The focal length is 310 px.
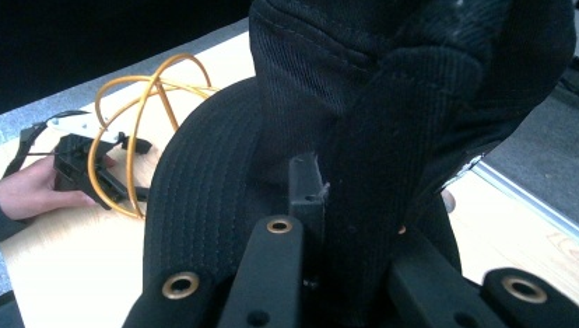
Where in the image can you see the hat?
(383, 111)

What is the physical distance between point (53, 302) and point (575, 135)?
1838 mm

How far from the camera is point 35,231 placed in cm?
42.1

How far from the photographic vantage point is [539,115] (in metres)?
1.40

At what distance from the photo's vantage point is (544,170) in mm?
1219

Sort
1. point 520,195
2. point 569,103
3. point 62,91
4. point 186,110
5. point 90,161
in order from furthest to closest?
1. point 569,103
2. point 62,91
3. point 520,195
4. point 186,110
5. point 90,161

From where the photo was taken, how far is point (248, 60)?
25.80 inches

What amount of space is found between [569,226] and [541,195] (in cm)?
13.4

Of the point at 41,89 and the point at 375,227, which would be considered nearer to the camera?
the point at 375,227

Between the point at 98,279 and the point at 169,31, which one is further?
the point at 169,31

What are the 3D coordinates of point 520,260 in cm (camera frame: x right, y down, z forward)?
(31.1, 12.9, 40.7)

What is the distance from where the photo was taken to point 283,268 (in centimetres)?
6.0

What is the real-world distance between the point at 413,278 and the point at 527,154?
5.070ft

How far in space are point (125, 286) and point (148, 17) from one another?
1293 mm

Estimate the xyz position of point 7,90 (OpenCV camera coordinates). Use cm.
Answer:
(-108.7, -28.3, 115.9)

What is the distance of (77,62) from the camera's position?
1254mm

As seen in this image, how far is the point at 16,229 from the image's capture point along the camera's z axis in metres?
0.40

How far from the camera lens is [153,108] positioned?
569 millimetres
